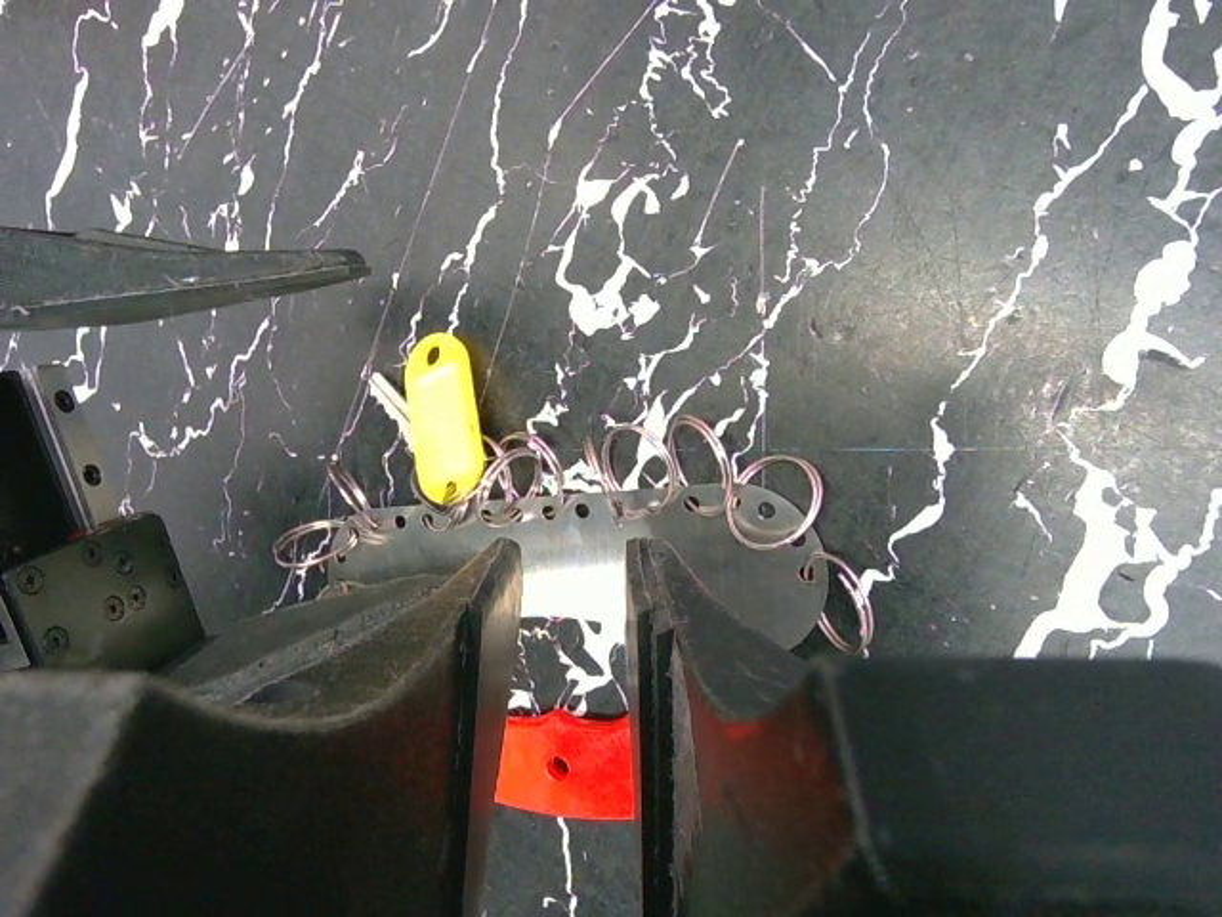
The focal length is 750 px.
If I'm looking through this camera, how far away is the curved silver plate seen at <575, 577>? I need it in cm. The estimated depth of the curved silver plate seen at <575, 577> from the camera is 20.3 cm.
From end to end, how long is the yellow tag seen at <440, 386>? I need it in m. Based on the photo, the length of the yellow tag seen at <440, 386> is estimated at 0.048 m.
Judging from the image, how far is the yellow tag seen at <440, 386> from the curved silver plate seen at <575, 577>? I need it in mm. The distance from the yellow tag seen at <440, 386> to the curved silver plate seen at <575, 577> is 63 mm.
